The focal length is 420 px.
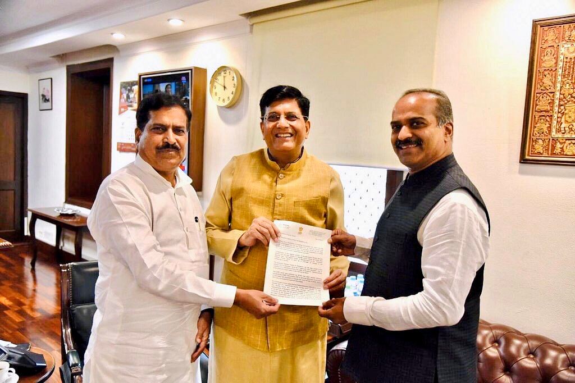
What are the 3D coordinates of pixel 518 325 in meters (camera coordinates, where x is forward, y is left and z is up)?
(2.21, -1.23, -0.72)

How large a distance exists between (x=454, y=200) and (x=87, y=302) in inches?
74.0

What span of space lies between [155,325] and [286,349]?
48 centimetres

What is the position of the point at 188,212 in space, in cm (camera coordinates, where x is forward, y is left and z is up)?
(151, 36, -8)

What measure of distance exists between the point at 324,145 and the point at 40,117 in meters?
5.43

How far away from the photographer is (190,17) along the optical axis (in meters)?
3.54

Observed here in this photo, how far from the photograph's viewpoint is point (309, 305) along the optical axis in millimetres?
1472

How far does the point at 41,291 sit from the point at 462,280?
4.72m

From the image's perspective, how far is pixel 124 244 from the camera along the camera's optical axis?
1.30 meters

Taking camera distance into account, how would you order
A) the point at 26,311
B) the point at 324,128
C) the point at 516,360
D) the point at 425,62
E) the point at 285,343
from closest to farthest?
the point at 285,343 < the point at 516,360 < the point at 425,62 < the point at 324,128 < the point at 26,311

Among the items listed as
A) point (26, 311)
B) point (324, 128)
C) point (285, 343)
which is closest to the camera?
point (285, 343)

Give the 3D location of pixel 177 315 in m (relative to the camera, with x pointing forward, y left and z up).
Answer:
(1.42, 0.38, -0.43)

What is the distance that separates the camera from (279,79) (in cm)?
328

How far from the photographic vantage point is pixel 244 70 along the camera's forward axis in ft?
11.6

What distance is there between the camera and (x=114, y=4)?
3928mm

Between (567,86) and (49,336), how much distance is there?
4.02m

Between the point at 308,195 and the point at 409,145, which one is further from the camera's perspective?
the point at 308,195

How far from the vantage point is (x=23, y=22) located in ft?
15.6

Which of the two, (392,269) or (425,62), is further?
(425,62)

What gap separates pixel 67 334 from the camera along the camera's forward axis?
79.4 inches

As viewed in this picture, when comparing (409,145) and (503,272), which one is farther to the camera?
(503,272)

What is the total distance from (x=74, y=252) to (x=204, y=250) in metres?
4.87

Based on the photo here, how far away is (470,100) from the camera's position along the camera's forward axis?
2.32 meters
